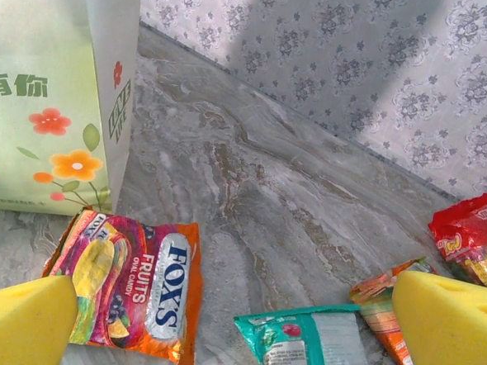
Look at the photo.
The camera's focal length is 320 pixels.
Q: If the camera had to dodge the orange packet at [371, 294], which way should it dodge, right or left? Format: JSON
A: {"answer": "left"}
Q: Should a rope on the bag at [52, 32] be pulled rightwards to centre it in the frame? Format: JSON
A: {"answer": "yes"}
